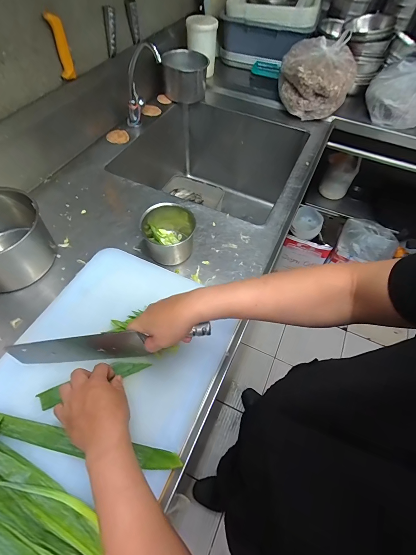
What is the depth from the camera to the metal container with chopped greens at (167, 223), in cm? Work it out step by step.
Edge pixels: (167, 202), (167, 266)
Actual size across the line of sight ~ 14.6 cm
Apparent size = 266 - 202 = 64 px
Focal length ~ 280 px
Depth = focal length * actual size / apparent size = 280 * 14.6 / 64 = 63.9 cm
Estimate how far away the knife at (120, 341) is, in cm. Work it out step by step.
Edge pixels: (9, 354), (210, 334)
Actual size across the line of sight ~ 33.6 cm
Apparent size = sqrt((210 - 9)**2 + (354 - 334)**2) = 202 px
Depth = focal length * actual size / apparent size = 280 * 33.6 / 202 = 46.6 cm
